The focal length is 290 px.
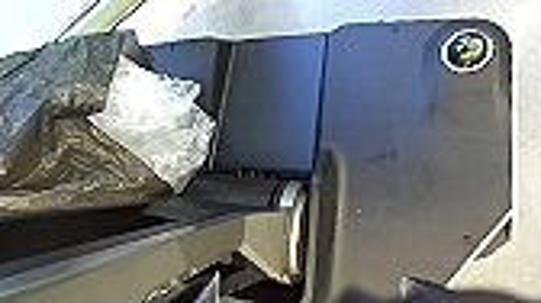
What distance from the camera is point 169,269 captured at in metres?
0.175

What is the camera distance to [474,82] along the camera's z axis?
0.350 m

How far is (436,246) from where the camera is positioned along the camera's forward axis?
345mm

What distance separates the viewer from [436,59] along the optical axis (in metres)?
0.365

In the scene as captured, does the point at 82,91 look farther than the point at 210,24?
No

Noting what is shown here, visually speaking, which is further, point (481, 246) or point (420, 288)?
point (481, 246)

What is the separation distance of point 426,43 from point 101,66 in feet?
1.249

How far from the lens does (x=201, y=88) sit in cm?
49.7

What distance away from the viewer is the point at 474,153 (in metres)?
0.346

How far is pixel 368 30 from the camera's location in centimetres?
39.4

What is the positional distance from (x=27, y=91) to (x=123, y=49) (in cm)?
10.0

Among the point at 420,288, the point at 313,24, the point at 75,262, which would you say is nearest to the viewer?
the point at 420,288

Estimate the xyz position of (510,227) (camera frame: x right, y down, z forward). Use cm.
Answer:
(28.2, 8.8, 34.0)

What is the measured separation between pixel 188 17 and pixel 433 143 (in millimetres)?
709

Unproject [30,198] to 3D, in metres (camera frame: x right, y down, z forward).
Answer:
(-0.210, 0.041, 0.255)

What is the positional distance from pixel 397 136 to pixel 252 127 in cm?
21.6

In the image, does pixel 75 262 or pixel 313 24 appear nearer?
pixel 75 262

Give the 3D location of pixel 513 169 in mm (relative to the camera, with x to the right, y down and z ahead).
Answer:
(281, 20, 334)

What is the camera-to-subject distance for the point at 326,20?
737mm

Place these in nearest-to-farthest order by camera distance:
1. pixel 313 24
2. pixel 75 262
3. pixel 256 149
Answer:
pixel 75 262
pixel 256 149
pixel 313 24

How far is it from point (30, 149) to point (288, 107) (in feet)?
1.038

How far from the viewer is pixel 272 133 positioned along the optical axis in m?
0.455

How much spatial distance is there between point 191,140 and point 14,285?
1.062 ft
